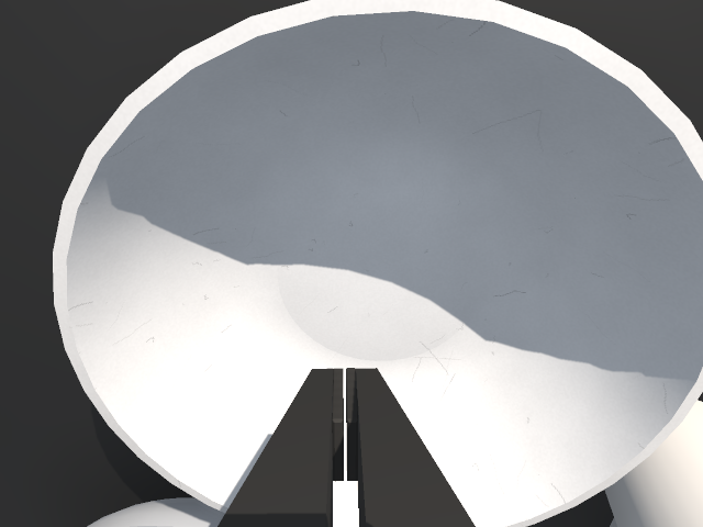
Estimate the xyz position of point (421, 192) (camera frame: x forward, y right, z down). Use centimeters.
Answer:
(12.9, 2.0, -2.0)

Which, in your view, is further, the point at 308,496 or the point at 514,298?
the point at 514,298

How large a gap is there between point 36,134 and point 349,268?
0.321 feet

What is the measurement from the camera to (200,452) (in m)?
0.14

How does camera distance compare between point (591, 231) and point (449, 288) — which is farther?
point (449, 288)

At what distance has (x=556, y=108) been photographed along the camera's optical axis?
93mm

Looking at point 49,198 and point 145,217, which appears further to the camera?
point 49,198

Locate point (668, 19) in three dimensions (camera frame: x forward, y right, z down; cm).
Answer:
(10.9, 7.7, -5.9)

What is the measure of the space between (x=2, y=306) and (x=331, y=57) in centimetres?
14.9

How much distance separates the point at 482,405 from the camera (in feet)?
0.50

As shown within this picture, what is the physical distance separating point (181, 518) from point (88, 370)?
89mm

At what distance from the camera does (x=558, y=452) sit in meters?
0.14

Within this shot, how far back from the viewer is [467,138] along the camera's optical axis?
0.11 meters

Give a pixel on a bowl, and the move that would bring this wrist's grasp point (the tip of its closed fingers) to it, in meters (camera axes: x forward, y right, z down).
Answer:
(393,249), offset (0.031, 0.014, -0.035)

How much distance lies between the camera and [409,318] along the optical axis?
150 millimetres

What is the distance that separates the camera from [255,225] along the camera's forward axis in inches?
5.29

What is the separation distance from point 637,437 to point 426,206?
0.276 feet

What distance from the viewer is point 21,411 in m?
0.18
